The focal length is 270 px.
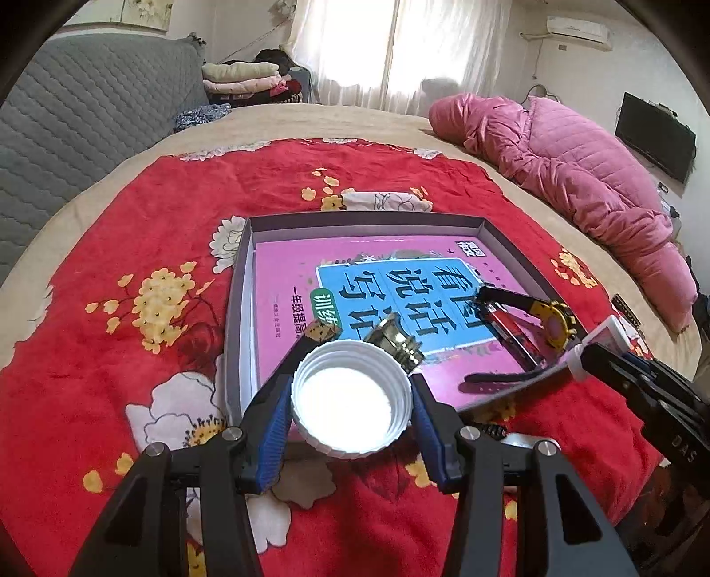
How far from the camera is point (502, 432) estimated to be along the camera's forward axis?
13.9 centimetres

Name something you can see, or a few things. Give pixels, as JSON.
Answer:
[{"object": "pink quilted duvet", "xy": [573, 178]}]

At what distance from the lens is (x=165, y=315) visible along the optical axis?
20.1 centimetres

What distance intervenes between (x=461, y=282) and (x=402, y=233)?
0.10m

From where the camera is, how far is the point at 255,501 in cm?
11.8

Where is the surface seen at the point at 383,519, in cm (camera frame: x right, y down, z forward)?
(1.8, 12.1, 12.4)

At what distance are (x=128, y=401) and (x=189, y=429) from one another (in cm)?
5.1

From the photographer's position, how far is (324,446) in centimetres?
9.0

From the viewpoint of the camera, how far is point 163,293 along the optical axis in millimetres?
210

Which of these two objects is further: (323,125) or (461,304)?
(323,125)

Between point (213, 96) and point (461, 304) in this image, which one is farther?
point (213, 96)

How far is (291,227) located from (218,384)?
183mm

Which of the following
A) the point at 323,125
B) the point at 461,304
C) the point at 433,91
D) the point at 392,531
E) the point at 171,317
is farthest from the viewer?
the point at 433,91

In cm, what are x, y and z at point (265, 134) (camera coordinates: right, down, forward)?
(-25.1, -51.1, 64.1)

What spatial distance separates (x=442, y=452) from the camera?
0.232 ft

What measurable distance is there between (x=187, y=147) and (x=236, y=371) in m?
0.74

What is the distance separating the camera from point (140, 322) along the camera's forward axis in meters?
0.19

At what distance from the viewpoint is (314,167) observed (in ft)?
1.35
